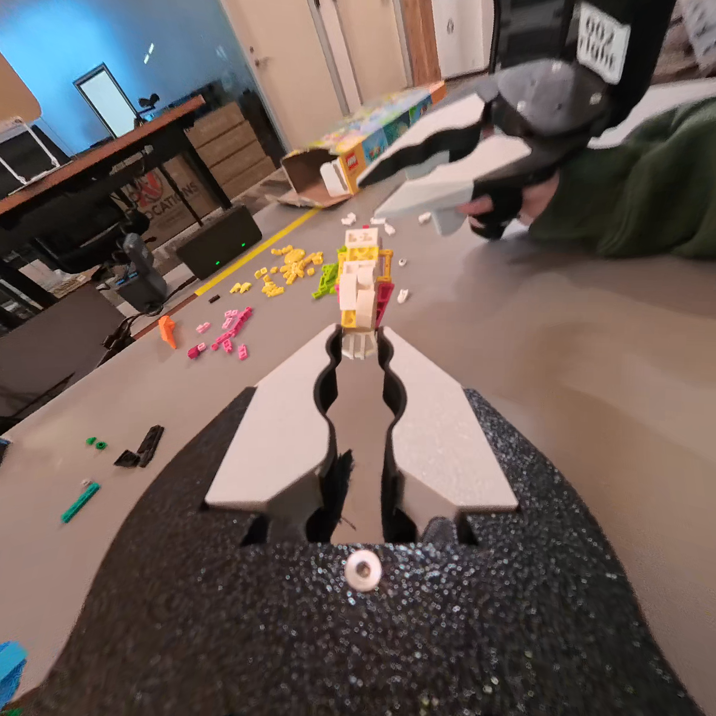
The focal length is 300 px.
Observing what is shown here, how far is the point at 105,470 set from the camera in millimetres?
274

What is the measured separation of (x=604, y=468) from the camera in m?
0.15

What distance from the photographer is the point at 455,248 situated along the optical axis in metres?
0.31

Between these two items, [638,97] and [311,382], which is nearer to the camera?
[311,382]

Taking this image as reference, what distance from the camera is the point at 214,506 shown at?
0.06 metres

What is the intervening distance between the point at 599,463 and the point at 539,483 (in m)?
0.12

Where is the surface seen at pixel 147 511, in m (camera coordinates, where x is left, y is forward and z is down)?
(0.043, 0.062, 0.031)

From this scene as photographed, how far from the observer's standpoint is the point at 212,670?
40mm

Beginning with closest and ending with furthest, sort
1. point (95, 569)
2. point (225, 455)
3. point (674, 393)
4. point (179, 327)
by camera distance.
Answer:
point (225, 455) → point (674, 393) → point (95, 569) → point (179, 327)

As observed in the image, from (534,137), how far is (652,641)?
9.63 inches

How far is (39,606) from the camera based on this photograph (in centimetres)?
20.8

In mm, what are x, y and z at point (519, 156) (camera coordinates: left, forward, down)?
(-100, 188, -125)

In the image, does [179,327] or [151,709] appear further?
[179,327]

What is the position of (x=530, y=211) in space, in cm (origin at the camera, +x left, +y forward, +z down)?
(-14.0, 24.6, -11.9)

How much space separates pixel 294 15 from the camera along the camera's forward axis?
319.3 cm

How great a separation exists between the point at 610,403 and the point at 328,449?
0.18 m

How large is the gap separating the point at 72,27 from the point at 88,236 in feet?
6.62

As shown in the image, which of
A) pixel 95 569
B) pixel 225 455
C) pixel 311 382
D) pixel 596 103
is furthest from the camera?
pixel 95 569

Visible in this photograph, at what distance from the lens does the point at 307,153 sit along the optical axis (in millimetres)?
568

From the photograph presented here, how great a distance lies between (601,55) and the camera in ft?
0.60

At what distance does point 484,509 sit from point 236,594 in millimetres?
48

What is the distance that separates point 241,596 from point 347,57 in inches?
196.98

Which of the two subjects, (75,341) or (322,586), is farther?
(75,341)
